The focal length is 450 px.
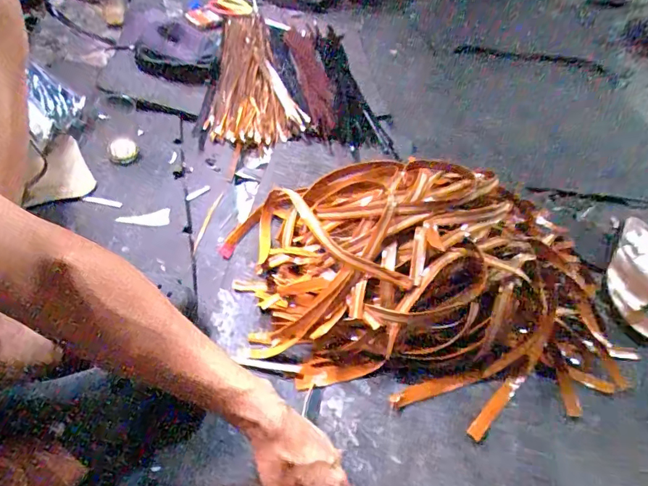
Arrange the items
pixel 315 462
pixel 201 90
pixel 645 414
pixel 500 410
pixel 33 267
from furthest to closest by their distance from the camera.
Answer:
pixel 201 90 → pixel 645 414 → pixel 500 410 → pixel 315 462 → pixel 33 267

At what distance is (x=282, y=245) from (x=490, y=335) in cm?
30.2

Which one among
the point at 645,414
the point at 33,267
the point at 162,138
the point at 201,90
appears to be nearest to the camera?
the point at 33,267

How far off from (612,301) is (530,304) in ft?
0.676

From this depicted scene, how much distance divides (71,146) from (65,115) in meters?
0.076

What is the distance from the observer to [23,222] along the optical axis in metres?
0.320

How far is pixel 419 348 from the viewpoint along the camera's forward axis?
0.561 m

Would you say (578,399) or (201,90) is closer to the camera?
(578,399)

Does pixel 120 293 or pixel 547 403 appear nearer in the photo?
pixel 120 293

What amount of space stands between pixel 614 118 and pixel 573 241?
65.6cm

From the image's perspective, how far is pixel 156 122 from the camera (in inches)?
33.76

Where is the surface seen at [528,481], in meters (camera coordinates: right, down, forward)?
(0.220, 0.258, 0.509)

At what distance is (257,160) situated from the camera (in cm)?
85.4

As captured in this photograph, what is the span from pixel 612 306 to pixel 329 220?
17.86 inches

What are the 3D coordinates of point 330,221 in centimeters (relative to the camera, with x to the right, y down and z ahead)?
(0.8, -3.0, 61.4)

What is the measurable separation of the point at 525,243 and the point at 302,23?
0.961 m

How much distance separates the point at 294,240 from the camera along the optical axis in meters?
0.667

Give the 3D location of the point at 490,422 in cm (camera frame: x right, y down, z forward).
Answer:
(19.2, 20.6, 53.9)

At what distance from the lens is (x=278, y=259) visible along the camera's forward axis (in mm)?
637

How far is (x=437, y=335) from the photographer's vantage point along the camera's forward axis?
55.9cm

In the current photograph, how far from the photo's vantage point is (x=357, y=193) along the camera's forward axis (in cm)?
64.2

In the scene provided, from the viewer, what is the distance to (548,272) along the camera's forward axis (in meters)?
0.649

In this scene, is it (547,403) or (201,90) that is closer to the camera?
(547,403)
